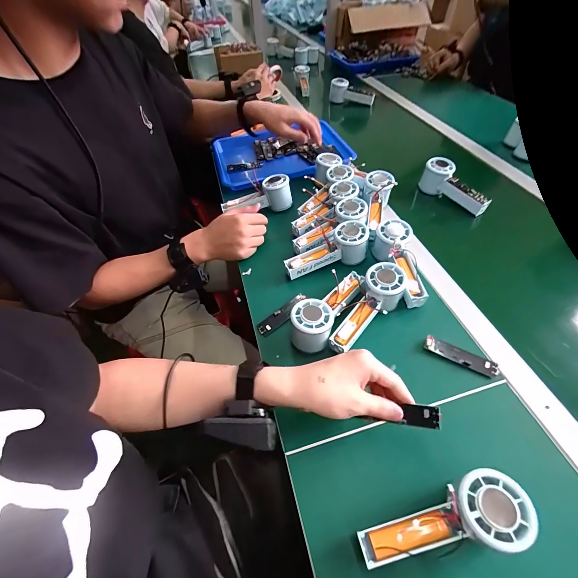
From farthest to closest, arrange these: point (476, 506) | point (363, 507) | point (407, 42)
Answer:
1. point (407, 42)
2. point (363, 507)
3. point (476, 506)

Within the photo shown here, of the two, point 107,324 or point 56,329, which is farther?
point 107,324

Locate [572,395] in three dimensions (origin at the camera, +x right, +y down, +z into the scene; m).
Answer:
(0.944, 0.355, 0.983)

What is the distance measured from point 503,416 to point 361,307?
21.5cm

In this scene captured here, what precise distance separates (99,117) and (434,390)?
0.74 m

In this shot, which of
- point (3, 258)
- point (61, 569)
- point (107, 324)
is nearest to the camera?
point (61, 569)

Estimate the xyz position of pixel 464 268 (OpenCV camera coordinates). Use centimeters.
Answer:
(65.1, -7.5, 108.9)

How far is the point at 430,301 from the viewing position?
45.7 centimetres

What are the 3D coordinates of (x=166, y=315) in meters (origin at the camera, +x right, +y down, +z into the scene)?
(-0.281, 0.061, 0.673)

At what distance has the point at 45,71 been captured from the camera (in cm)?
43.1

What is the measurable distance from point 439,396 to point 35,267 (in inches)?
24.04

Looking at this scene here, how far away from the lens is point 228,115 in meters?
0.72

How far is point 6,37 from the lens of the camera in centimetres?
37.0

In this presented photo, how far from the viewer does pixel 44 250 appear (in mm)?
441

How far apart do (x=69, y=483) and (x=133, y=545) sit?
0.300 ft

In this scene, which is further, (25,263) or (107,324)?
(107,324)

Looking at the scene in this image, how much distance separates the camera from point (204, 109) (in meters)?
0.73

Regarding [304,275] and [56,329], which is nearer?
[56,329]

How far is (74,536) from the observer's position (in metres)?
0.23

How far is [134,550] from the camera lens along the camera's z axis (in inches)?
10.81

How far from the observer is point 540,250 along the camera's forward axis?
99.1 centimetres

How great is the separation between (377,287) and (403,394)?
0.523 ft

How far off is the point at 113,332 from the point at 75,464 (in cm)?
51.1
